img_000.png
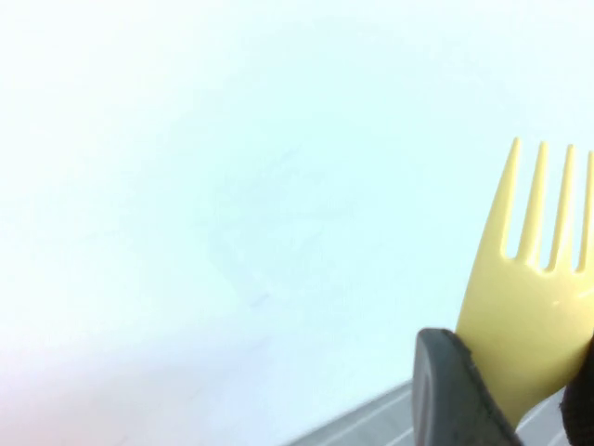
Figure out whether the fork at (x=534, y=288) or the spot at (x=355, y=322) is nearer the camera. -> fork at (x=534, y=288)
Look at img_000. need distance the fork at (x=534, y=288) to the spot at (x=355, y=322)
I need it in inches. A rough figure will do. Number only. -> 18
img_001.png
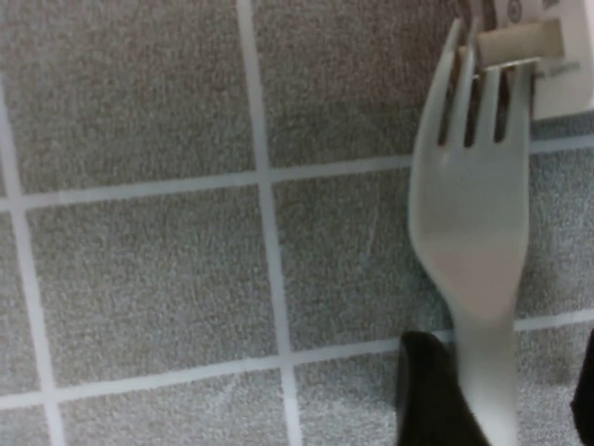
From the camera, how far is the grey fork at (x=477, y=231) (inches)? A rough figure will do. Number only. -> 5
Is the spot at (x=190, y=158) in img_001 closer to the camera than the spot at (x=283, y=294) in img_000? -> yep
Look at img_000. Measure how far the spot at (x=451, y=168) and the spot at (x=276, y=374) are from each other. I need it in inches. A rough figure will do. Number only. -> 10
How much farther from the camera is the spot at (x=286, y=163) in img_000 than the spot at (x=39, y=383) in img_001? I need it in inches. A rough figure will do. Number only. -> 12
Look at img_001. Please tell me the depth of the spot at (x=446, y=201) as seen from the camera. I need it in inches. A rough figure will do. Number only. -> 5
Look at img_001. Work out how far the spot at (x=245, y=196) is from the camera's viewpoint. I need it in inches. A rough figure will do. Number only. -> 5
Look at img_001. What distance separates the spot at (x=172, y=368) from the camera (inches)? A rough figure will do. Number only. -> 5
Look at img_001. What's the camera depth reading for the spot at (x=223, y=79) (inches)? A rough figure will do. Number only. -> 5
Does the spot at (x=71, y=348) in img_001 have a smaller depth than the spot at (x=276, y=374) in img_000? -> yep
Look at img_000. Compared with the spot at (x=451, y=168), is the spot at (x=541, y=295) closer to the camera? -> yep
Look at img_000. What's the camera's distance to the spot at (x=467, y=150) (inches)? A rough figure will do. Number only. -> 21
